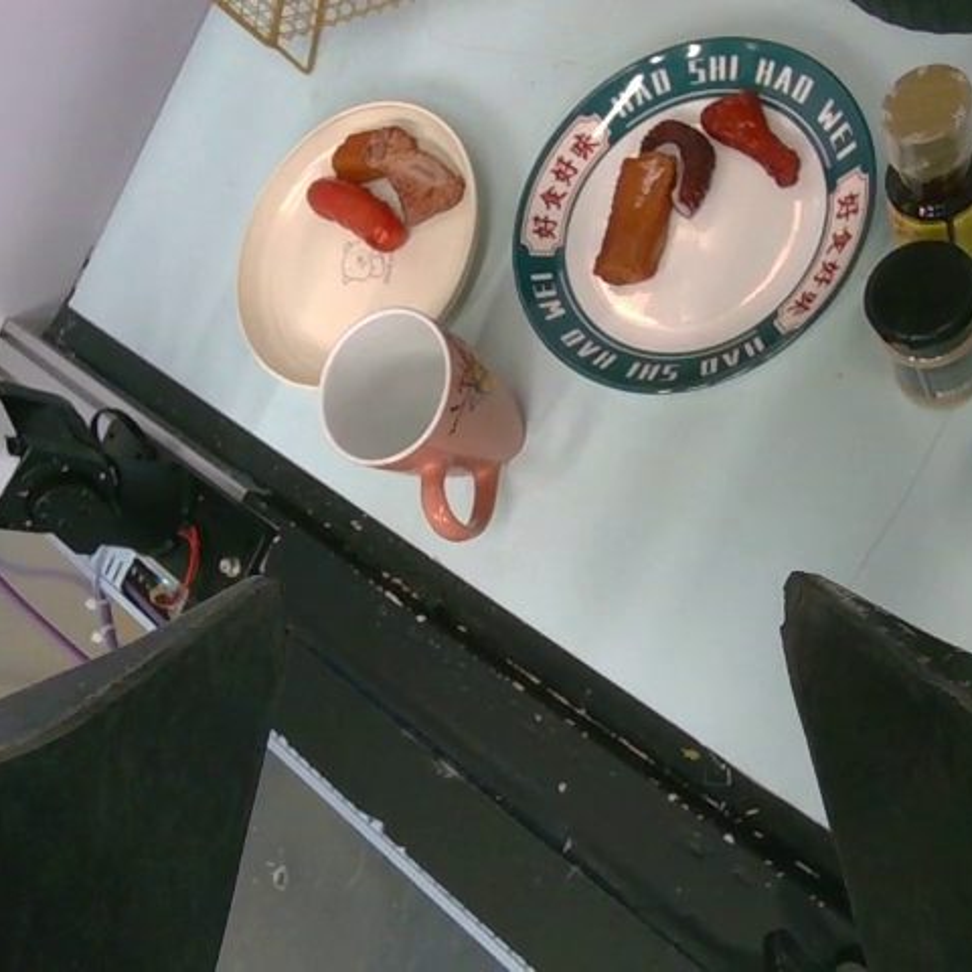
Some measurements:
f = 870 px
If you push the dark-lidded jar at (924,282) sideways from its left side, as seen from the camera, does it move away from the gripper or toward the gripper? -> away from the gripper
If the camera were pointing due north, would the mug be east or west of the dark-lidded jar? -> west
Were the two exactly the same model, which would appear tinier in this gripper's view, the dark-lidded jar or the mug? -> the mug
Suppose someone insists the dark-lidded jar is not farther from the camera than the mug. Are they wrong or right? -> right
